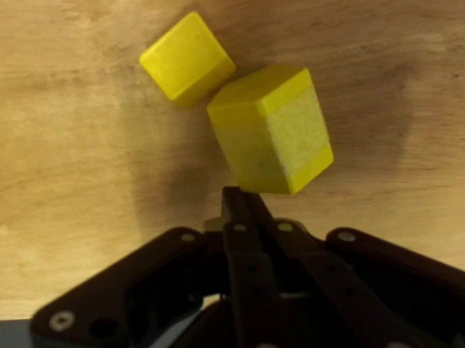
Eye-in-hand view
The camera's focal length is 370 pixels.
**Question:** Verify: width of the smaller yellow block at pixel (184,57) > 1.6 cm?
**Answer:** yes

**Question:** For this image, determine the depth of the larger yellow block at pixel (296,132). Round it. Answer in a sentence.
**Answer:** It's about 13 cm away.

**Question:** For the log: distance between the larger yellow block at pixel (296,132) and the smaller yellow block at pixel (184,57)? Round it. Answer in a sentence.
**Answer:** It's about 5 cm.

